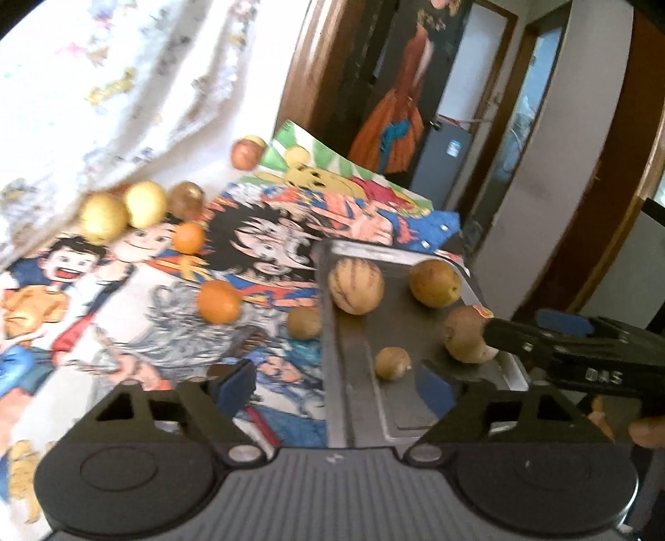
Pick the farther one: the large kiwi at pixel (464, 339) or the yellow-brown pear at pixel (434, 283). The yellow-brown pear.
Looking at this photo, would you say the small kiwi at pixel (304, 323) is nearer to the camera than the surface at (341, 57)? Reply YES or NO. YES.
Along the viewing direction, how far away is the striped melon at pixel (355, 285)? Around 26.8 centimetres.
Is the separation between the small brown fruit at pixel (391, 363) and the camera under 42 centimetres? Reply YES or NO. YES.
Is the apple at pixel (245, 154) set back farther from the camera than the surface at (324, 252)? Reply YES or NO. YES.
